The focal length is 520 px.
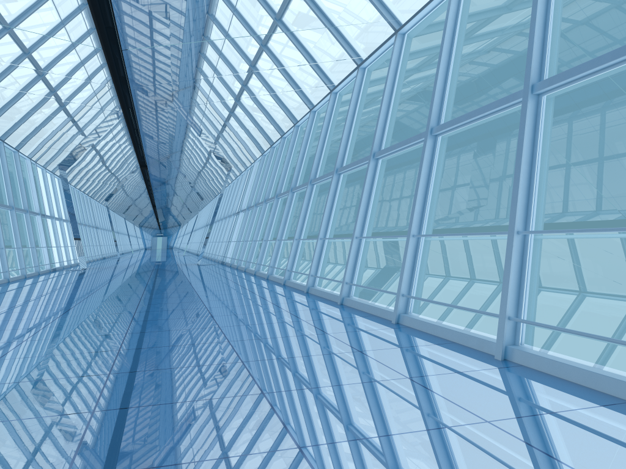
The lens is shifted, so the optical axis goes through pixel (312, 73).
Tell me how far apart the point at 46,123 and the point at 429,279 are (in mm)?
26426

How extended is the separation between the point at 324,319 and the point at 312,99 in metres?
7.54

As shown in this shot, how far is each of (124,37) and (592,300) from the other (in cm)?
4727

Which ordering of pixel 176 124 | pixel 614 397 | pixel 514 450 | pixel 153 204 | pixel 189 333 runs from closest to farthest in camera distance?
1. pixel 514 450
2. pixel 614 397
3. pixel 189 333
4. pixel 176 124
5. pixel 153 204

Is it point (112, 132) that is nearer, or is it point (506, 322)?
point (506, 322)

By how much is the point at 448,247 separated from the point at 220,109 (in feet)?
89.7

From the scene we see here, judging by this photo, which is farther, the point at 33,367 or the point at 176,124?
the point at 176,124

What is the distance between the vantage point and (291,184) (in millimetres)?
14042

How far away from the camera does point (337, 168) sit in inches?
409

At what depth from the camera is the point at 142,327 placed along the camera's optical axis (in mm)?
6119

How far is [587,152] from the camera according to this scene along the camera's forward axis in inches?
1840

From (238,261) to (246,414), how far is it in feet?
54.9

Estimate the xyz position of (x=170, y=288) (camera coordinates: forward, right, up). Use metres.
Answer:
(11.25, -3.10, -4.68)

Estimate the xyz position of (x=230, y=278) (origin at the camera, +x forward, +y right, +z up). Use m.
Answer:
(13.67, -2.17, -5.43)

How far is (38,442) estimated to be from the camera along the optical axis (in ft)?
8.51

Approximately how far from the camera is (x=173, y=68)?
339 inches

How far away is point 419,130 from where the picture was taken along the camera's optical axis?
37.3 metres

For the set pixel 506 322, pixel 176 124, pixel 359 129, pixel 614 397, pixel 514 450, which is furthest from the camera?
pixel 359 129

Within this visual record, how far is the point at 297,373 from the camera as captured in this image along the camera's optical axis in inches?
149

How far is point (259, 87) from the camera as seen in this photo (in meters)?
11.0

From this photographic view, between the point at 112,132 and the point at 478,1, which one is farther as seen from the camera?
the point at 478,1

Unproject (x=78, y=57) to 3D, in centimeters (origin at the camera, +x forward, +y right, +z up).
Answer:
(780, -353, 24)

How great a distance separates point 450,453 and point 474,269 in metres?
37.5
